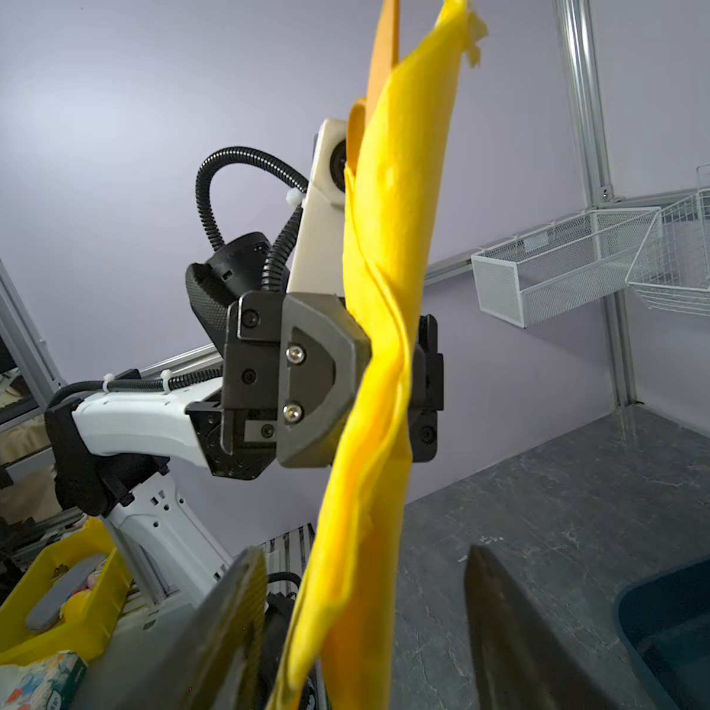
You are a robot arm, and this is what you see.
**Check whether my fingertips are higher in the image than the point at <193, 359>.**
no

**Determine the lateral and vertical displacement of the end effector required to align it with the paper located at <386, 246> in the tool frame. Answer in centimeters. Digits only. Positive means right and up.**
(0.7, 6.5)

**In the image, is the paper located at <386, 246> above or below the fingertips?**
above

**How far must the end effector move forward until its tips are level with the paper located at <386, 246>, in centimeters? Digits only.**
2.9

